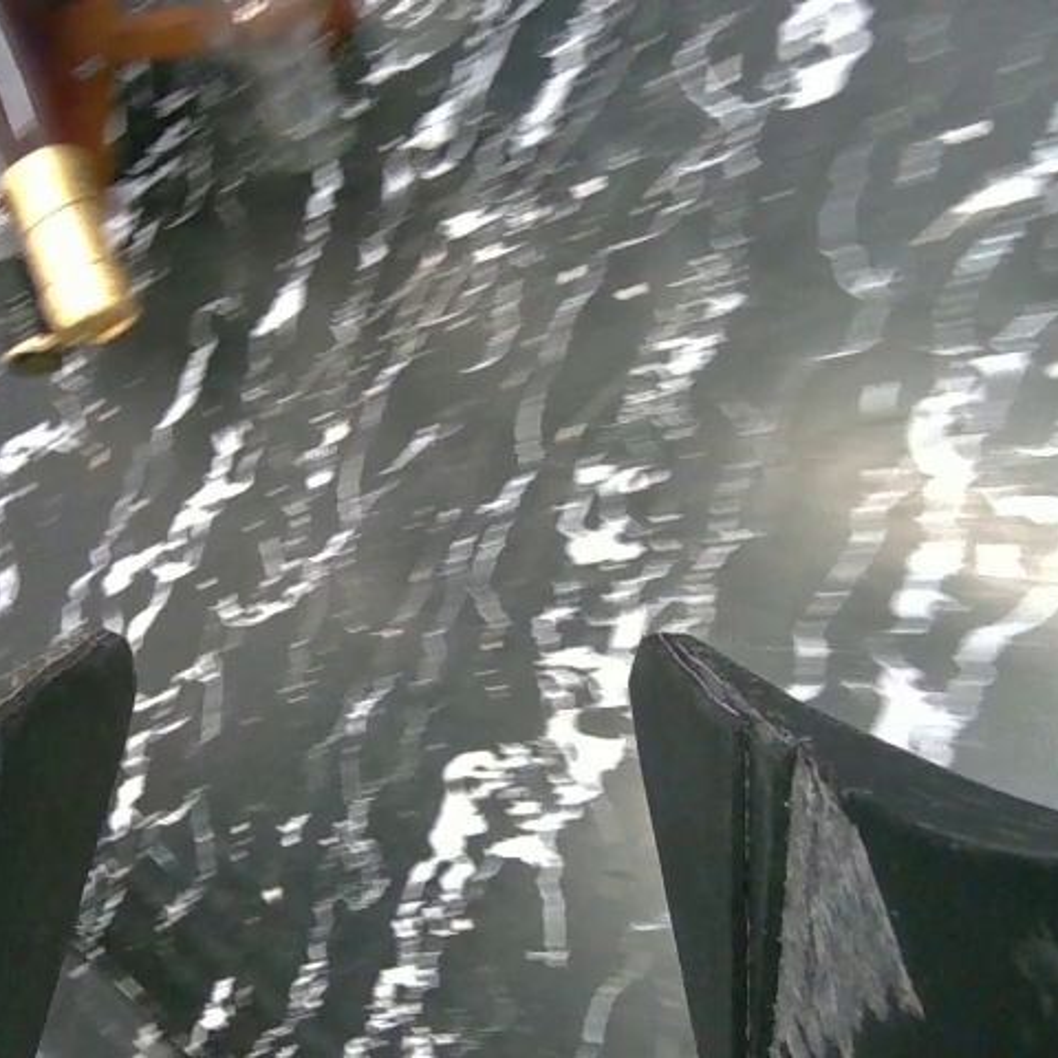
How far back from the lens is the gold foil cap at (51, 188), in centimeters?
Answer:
33.4 cm
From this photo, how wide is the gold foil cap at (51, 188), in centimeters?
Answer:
2.7 cm
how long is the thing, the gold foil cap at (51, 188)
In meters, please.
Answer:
0.070 m
